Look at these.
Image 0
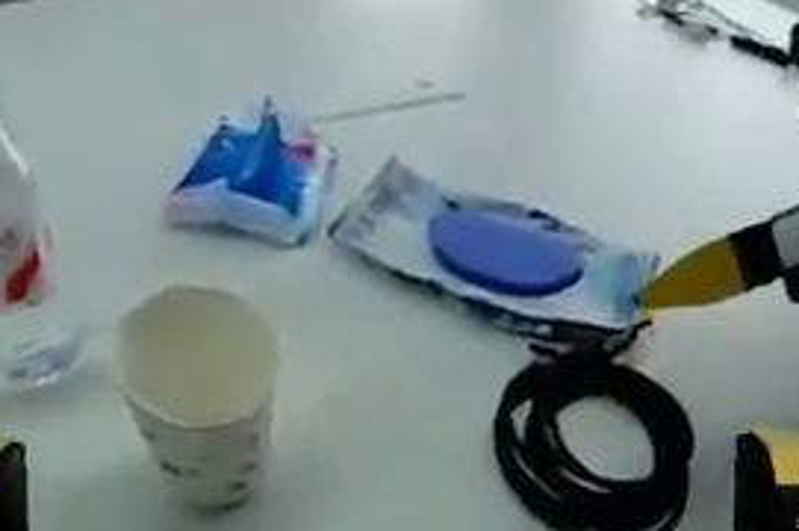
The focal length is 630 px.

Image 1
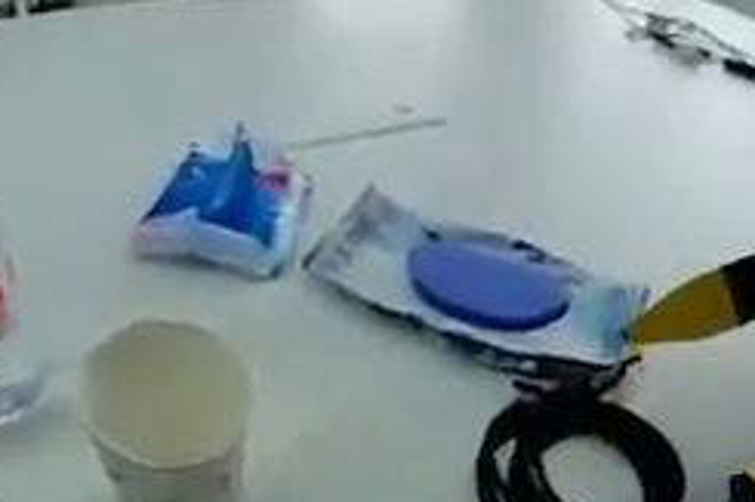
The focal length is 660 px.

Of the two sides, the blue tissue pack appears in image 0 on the left.
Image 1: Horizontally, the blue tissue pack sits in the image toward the left.
